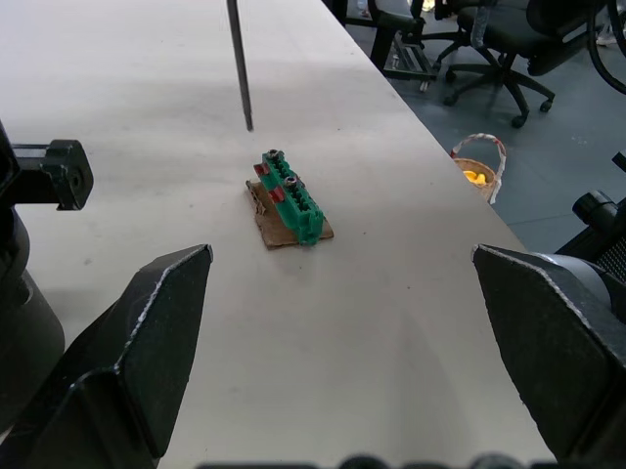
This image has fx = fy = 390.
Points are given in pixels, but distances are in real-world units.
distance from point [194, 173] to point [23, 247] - 106 millimetres
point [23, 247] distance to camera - 86 millimetres
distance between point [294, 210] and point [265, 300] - 35 millimetres
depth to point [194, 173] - 186 millimetres
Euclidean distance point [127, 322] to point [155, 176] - 135 millimetres
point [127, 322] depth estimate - 63 millimetres
